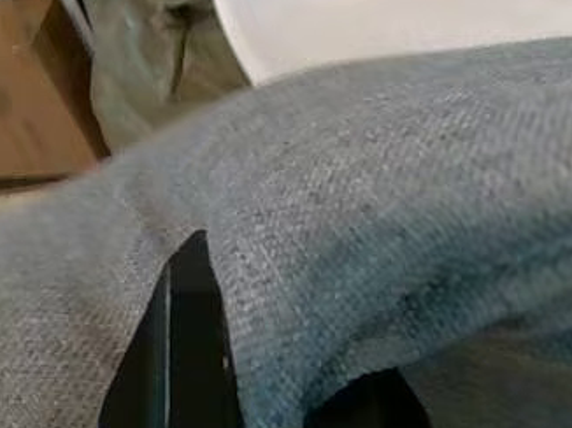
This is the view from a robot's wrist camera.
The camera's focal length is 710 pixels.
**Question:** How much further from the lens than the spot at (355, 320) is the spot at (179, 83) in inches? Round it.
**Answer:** 36

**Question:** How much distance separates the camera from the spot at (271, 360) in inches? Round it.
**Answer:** 3

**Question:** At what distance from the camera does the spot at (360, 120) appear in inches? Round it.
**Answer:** 3

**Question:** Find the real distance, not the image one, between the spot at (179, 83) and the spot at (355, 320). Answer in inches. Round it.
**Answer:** 37

